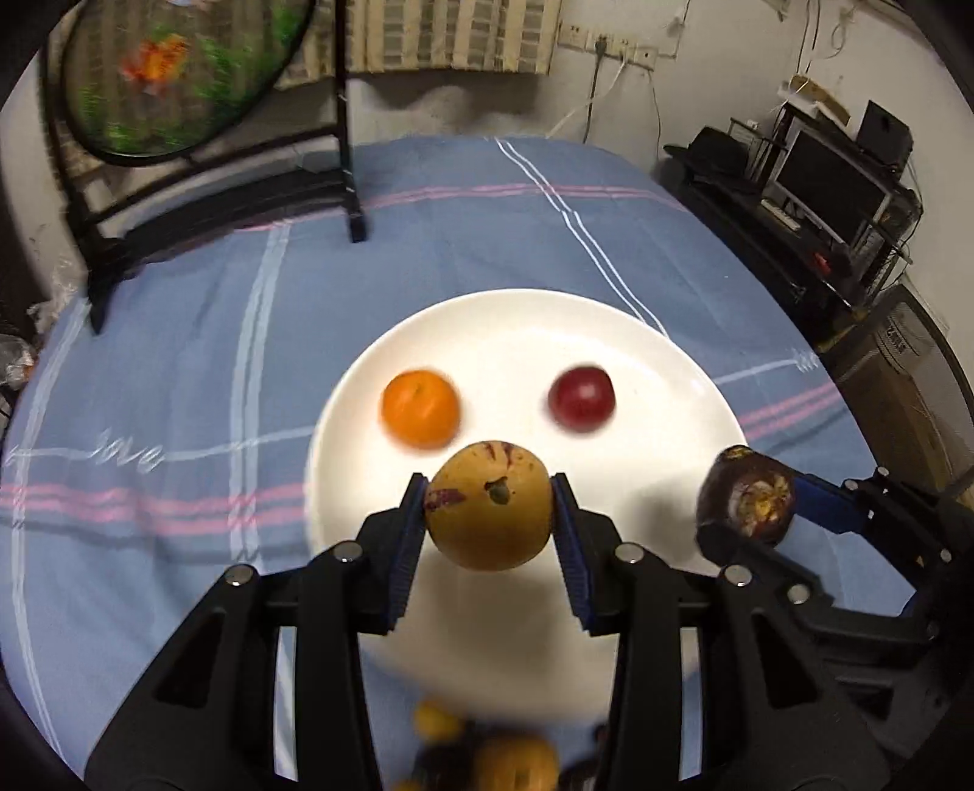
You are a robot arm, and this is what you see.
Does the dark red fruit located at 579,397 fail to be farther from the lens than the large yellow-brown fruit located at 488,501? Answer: No
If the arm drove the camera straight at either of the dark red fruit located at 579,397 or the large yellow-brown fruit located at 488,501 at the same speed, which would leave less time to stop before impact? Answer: The large yellow-brown fruit
